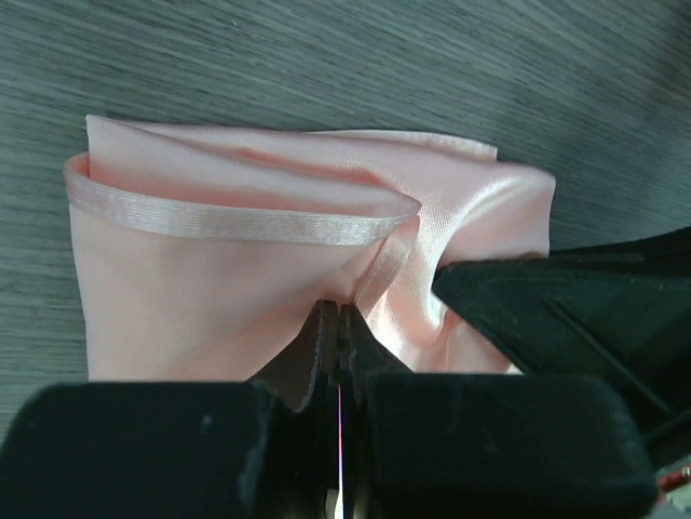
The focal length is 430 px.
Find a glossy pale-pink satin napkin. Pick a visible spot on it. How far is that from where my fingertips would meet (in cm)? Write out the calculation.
Where the fingertips would meet: at (337, 314), depth ≈ 14.9 cm
Glossy pale-pink satin napkin: at (212, 231), depth ≈ 12.2 cm
Forward = object depth - fingertip depth = 12.2 - 14.9 = -2.7 cm
Right of the fingertips ≈ -3.5 cm
Down from the fingertips ≈ -2.7 cm
Distance = √(forward² + right² + down²) = √((-2.7)² + (-3.5)² + (-2.7)²) = 5.2 cm
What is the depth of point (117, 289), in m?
0.120
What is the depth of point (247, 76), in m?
0.122
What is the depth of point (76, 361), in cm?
12.9
